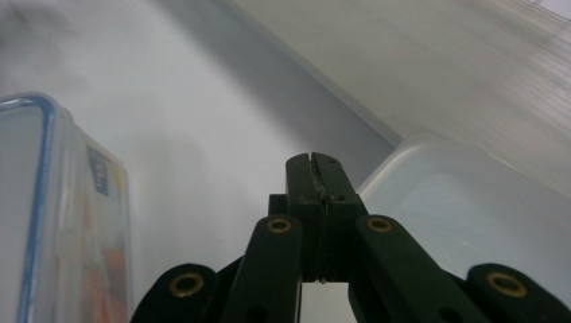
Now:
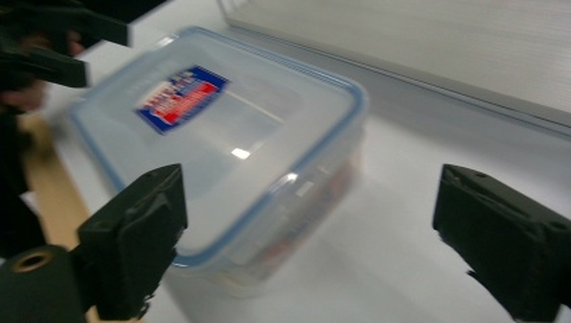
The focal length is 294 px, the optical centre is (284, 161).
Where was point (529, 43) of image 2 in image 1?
[540, 135]
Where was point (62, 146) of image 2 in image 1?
out of view
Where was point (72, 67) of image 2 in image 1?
out of view
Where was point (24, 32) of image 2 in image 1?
out of view
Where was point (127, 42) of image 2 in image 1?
out of view
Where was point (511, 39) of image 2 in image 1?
[521, 121]
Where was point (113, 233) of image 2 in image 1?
on the gripper
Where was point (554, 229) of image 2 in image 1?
on the gripper
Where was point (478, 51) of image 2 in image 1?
[480, 128]
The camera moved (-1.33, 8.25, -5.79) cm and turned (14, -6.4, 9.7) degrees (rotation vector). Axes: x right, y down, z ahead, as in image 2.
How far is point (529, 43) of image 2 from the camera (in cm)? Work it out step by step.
Same point in image 1: (540, 135)
Lens distortion: small
Without the rotation = (540, 135) rotated by (-14, 6.4, -9.7) degrees = (598, 158)
Shift in y = 158 − 43 = 115 px
Pixels from centre = 158 − 161 = -3 px
Depth = (focal length × move down − pixels from centre × move ahead) ÷ shift = (294 × 8.25 − (-3) × (-5.79)) ÷ 115 = (2425.5 − 17.37) ÷ 115 = 2408.13 ÷ 115 = 20.9 cm
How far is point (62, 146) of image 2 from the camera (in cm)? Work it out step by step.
Same point in image 1: out of view, so can't triangulate
Depth by eye ≈ 31.1 cm
